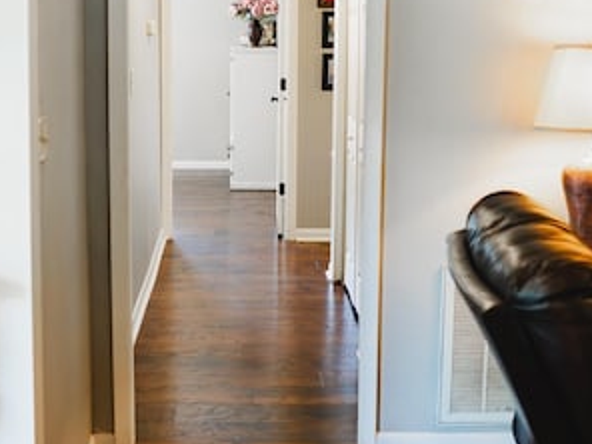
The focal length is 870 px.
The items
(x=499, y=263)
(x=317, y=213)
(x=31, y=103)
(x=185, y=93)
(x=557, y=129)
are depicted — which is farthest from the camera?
(x=185, y=93)

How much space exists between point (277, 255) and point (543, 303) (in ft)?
14.3

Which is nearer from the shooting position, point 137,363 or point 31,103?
point 31,103

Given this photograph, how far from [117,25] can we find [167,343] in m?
1.81

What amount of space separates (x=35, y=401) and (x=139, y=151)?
2334 mm

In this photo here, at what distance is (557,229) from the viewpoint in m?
1.74

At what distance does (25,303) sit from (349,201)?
299cm

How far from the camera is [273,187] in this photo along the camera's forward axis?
8.13 metres

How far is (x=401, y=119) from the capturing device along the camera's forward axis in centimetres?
298

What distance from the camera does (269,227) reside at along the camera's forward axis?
263 inches

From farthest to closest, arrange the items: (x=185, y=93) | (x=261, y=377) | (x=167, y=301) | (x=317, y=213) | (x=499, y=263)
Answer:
(x=185, y=93) → (x=317, y=213) → (x=167, y=301) → (x=261, y=377) → (x=499, y=263)

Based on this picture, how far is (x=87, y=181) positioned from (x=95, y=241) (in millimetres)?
215

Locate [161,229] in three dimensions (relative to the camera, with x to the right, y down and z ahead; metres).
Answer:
(-0.92, 0.04, 5.92)

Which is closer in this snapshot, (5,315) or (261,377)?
(5,315)

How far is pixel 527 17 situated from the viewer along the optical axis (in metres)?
2.94

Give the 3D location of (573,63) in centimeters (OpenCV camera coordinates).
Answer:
(85, -49, 270)

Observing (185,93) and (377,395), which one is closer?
(377,395)

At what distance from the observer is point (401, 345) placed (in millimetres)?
3136

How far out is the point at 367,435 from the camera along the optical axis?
3.17 metres

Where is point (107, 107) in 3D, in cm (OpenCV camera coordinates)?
(-64, -39, 289)

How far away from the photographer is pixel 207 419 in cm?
340

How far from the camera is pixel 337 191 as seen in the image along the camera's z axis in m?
5.18

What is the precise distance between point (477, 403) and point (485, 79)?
1.14 m
